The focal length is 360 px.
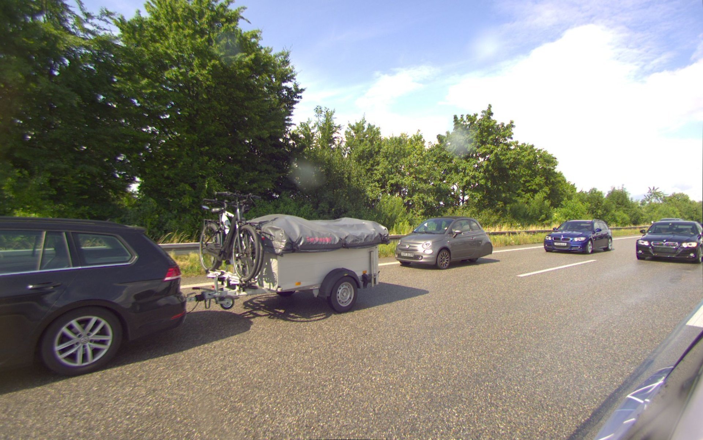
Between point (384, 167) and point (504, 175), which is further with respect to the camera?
point (504, 175)

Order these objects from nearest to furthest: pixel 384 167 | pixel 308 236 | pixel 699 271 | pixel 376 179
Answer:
pixel 308 236 < pixel 699 271 < pixel 384 167 < pixel 376 179

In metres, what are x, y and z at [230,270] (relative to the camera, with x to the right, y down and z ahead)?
(-1.84, 0.84, 5.77)

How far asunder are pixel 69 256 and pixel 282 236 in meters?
2.41

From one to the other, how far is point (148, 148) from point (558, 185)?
5055 cm

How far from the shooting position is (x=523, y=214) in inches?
1219

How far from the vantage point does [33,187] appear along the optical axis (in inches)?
391

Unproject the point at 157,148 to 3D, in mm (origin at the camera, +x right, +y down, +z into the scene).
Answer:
(-6335, -2161, 12206)

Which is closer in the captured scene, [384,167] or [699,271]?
[699,271]

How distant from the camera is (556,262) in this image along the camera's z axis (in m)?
12.0

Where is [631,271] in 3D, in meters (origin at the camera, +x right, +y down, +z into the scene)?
(7.60, 1.44, 9.71)

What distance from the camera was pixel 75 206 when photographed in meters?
11.1

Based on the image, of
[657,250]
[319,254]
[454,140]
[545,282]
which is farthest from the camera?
[454,140]

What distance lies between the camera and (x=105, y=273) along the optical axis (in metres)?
3.52

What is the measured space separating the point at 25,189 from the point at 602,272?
15680 millimetres

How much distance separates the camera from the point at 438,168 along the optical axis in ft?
90.8

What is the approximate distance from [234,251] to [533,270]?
27.2 ft

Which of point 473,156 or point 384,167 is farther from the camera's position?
point 473,156

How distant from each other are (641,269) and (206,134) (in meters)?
14.2

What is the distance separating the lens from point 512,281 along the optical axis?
8284 millimetres

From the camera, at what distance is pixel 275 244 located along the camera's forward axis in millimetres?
4825

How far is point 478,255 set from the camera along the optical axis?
11.6 meters

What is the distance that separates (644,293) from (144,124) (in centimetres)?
1380
